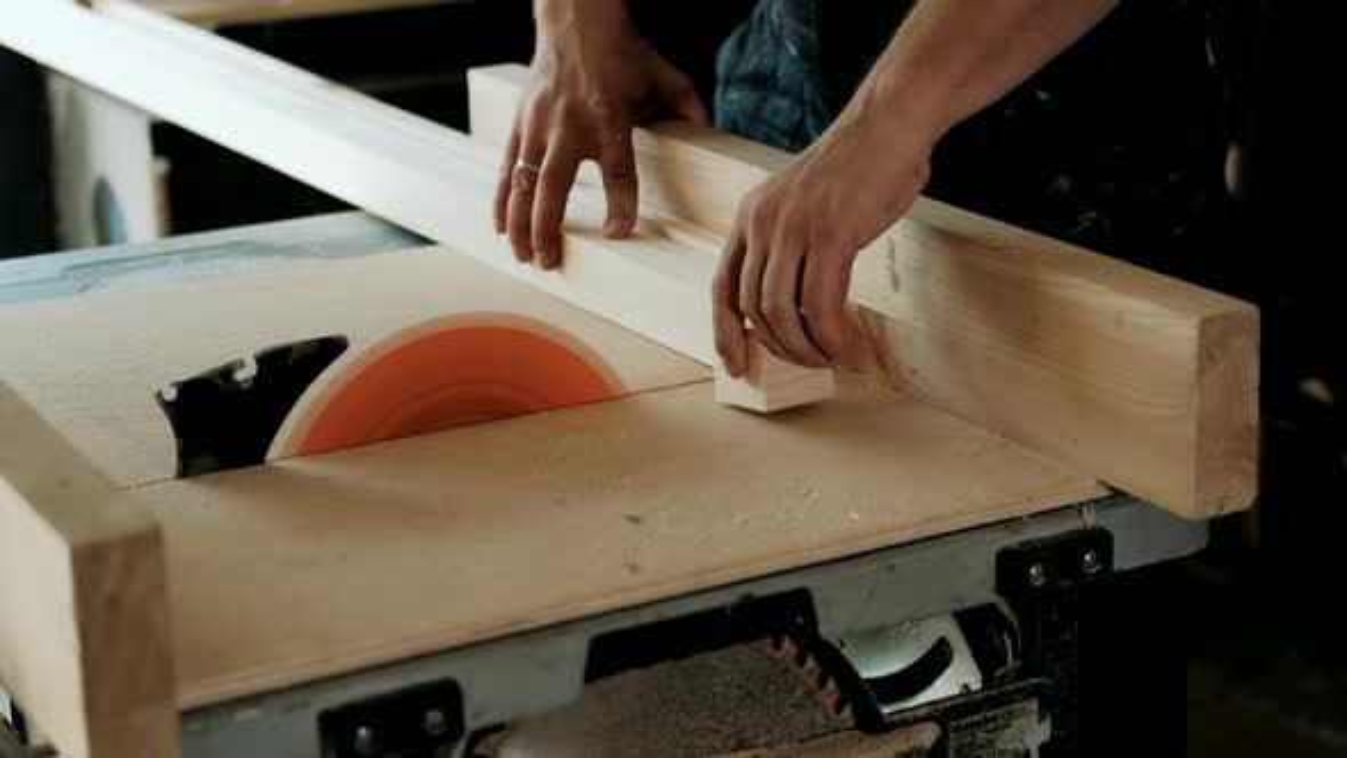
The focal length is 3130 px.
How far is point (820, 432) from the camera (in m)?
1.720
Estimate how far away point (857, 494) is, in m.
1.624
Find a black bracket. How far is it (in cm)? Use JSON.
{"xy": [1053, 562], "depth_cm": 160.7}
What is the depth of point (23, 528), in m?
1.487
